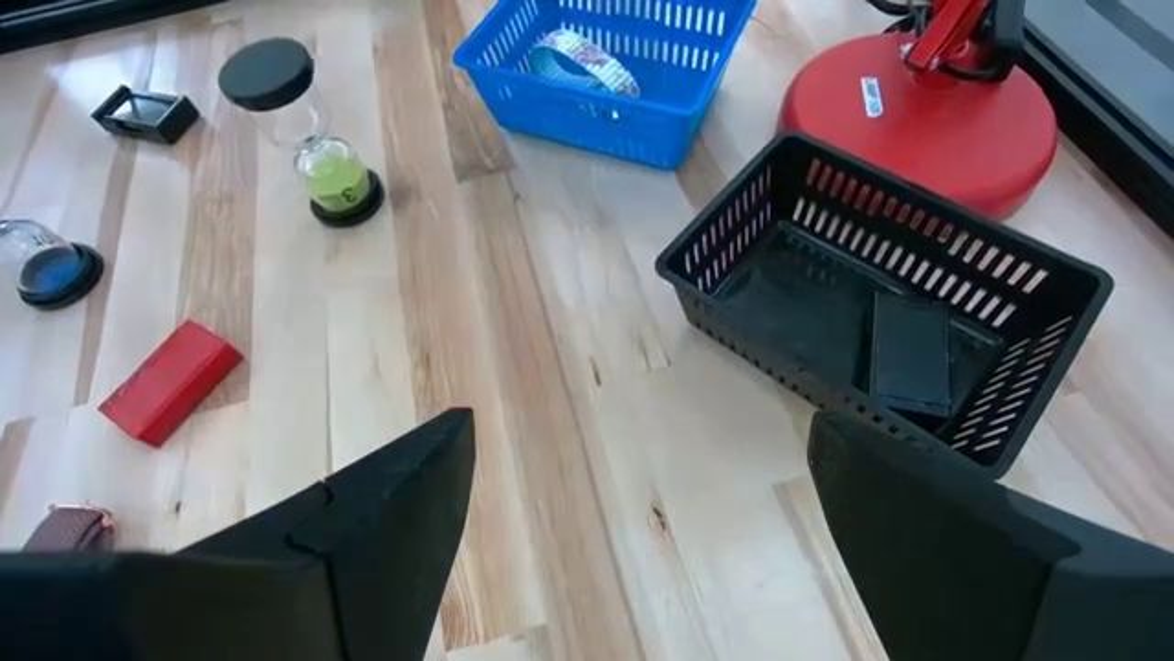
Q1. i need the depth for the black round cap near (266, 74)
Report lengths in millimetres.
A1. Around 292 millimetres

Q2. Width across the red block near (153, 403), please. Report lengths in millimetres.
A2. Around 37 millimetres

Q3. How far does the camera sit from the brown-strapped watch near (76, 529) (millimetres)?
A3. Around 262 millimetres

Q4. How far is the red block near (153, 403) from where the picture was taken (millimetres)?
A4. Around 300 millimetres

